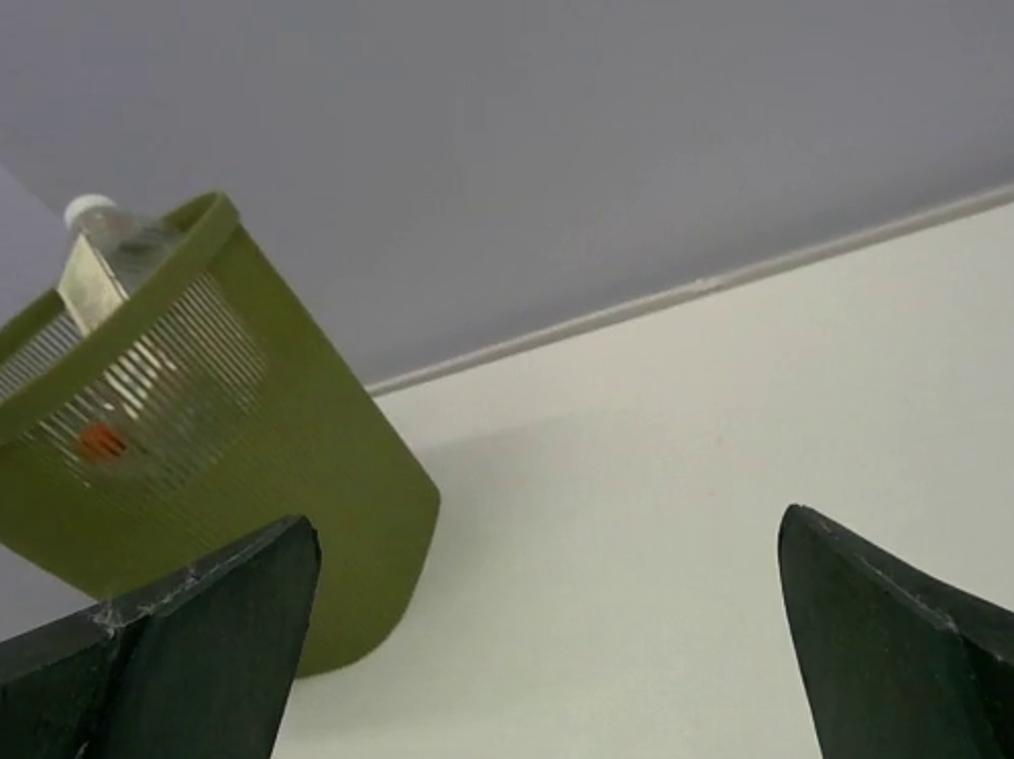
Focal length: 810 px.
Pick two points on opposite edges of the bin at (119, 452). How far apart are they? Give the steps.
Actual size ≈ 22.9 cm
Edges: (61, 577), (349, 369)
Size in pixels = √((349 - 61)² + (577 - 369)²) = 355 px
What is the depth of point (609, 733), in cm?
45.0
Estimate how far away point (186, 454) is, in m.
0.475
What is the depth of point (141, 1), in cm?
69.3
